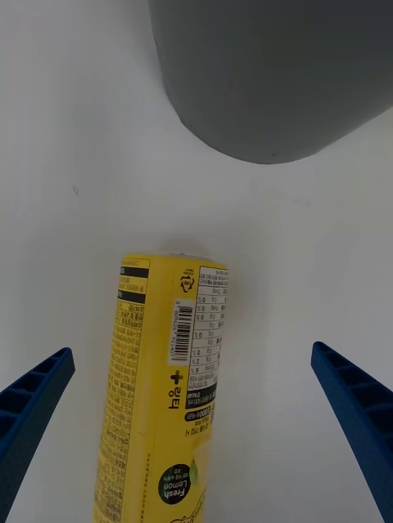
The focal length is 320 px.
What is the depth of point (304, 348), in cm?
22.8
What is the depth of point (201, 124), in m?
0.215
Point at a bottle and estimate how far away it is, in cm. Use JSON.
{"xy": [163, 384], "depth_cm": 15.9}
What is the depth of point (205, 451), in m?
0.171
